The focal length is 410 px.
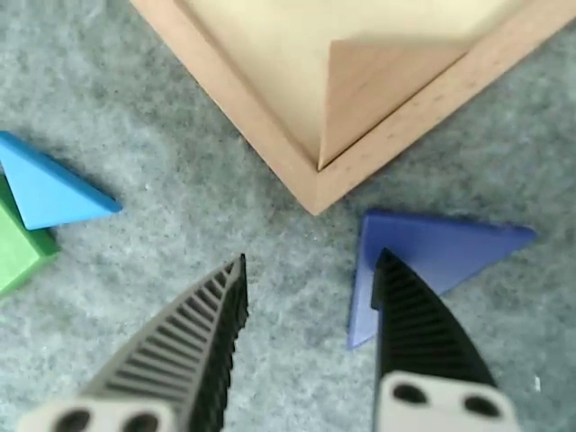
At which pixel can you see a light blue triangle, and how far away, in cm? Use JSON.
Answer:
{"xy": [45, 184], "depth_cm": 12.6}

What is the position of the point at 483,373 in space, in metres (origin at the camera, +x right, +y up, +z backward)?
(0.039, -0.031, -0.078)

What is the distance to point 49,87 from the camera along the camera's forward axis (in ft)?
0.409

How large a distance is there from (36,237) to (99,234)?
0.068ft

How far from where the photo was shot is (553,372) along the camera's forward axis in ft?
0.425

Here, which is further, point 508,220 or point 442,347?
point 508,220

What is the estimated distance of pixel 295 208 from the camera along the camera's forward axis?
12.3 centimetres

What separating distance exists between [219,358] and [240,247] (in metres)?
0.043

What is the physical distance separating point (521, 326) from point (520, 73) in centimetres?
7.5

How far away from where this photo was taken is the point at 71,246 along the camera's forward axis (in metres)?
0.137

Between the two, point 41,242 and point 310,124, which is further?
point 41,242

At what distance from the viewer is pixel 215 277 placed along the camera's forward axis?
0.109m

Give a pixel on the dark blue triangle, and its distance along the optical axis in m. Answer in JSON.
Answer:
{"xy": [441, 253], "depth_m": 0.119}

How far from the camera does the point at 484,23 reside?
3.99 inches

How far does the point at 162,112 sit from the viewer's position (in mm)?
123

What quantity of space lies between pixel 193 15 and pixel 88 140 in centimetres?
5.2

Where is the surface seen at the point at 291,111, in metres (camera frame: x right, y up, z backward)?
(0.003, 0.028, -0.113)

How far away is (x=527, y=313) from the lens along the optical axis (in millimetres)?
125

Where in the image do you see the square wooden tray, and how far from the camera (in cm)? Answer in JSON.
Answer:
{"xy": [271, 145], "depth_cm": 11.0}
